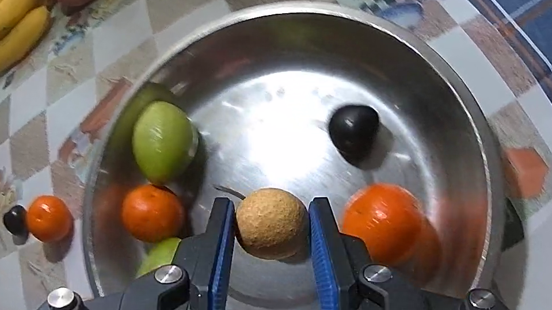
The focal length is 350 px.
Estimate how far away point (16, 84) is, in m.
0.337
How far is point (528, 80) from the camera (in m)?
0.173
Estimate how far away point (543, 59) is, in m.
0.174
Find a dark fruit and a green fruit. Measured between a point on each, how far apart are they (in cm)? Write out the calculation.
Dark fruit: pixel (353, 125), depth ≈ 17.9 cm
Green fruit: pixel (164, 138), depth ≈ 20.0 cm
Difference across the image ≈ 10.5 cm
Depth difference = 20.0 − 17.9 = 2.1 cm
Straight-line distance = √(difference across the image² + depth difference²) = √(10.5² + 2.1²) = 10.7 cm
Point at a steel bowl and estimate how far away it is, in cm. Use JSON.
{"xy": [261, 79], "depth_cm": 23.1}
